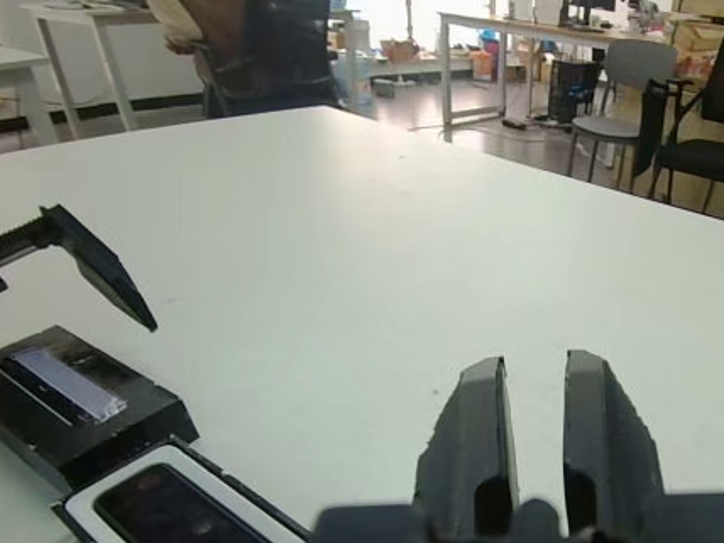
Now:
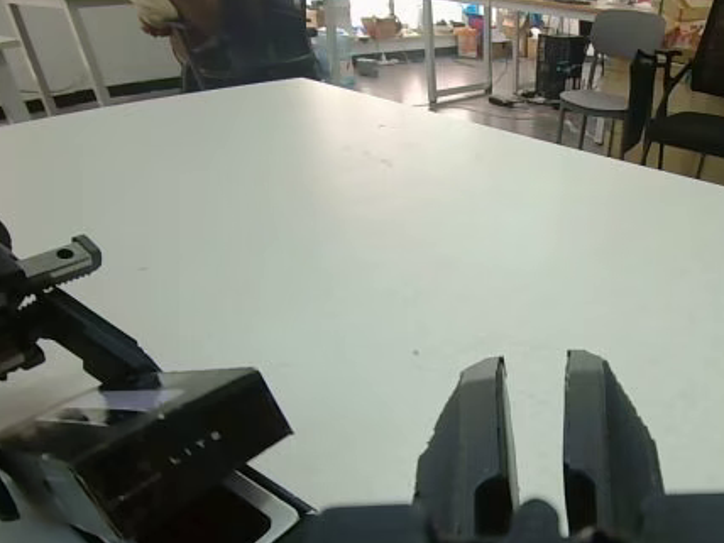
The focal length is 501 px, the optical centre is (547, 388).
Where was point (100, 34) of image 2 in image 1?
[126, 51]
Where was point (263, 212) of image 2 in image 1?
[282, 240]
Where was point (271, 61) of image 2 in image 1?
[292, 82]
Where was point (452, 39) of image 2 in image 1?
[468, 63]
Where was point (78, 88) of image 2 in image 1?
[102, 101]
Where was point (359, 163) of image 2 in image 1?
[376, 192]
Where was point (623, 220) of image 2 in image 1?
[630, 255]
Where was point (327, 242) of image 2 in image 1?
[343, 272]
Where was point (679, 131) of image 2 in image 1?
[689, 157]
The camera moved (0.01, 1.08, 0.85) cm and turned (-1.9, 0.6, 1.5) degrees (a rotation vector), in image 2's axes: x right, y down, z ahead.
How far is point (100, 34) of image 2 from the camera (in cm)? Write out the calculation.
In image 1: (126, 51)
Lens distortion: too large to triangulate
Depth ≈ 279.2 cm
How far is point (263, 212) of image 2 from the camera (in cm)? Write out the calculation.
In image 1: (282, 240)
Lens distortion: small
Corrected for the turn = (282, 240) rotated by (1.9, -0.6, -1.5) degrees = (268, 228)
Parallax in y = 228 − 212 = 16 px
Pixels from centre = 228 − 388 = -160 px
Depth = (focal length × move down − pixels from centre × move ahead) / parallax = (501 × 1.08 − (-160) × 0.85) / 16 = (541.08 − (-136)) / 16 = 677.08 / 16 = 42.3 cm
